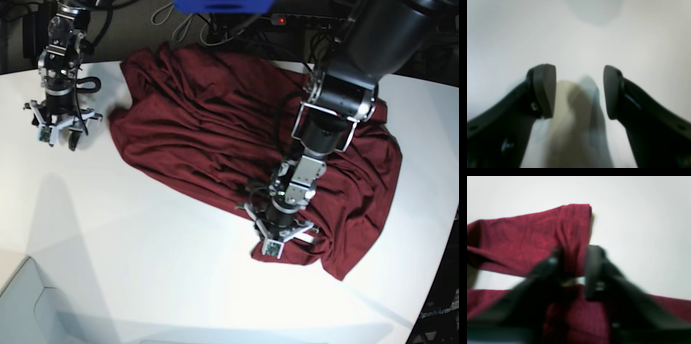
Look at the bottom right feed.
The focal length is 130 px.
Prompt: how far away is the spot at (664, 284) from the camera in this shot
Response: 11.2 centimeters

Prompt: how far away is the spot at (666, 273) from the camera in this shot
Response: 11.5 centimeters

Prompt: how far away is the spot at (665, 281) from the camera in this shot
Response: 11.3 centimeters

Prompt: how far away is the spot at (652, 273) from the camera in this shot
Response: 11.6 centimeters

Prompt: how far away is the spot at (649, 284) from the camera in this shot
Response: 11.4 centimeters

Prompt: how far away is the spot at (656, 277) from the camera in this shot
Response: 11.5 centimeters

